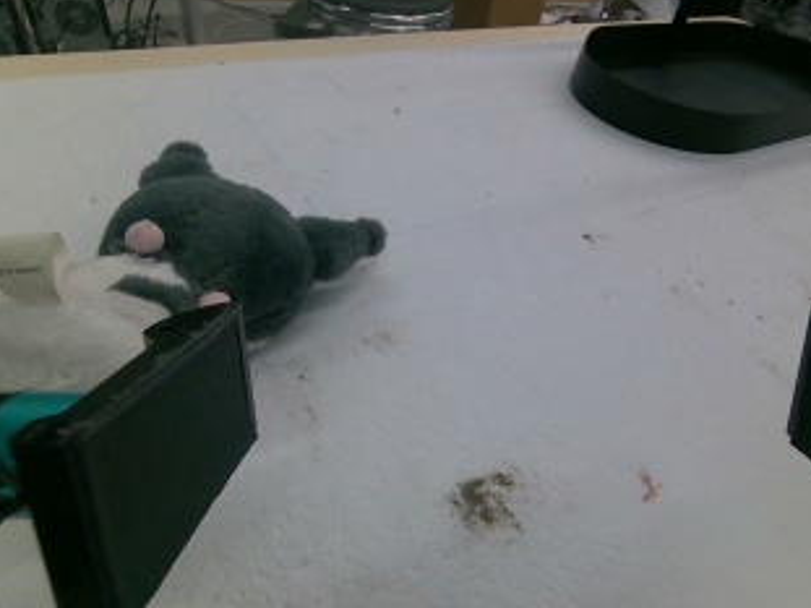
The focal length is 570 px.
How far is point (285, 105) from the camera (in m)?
0.347
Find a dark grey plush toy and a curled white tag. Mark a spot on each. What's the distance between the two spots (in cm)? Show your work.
Dark grey plush toy: at (251, 254), depth ≈ 17.7 cm
Curled white tag: at (27, 257), depth ≈ 13.2 cm
Offset across the image ≈ 3.6 cm
Depth offset = 17.7 - 13.2 = 4.5 cm
Distance = √(offset across the image² + depth offset²) = √(3.6² + 4.5²) = 5.8 cm
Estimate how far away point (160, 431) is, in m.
0.066
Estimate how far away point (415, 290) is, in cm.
24.3
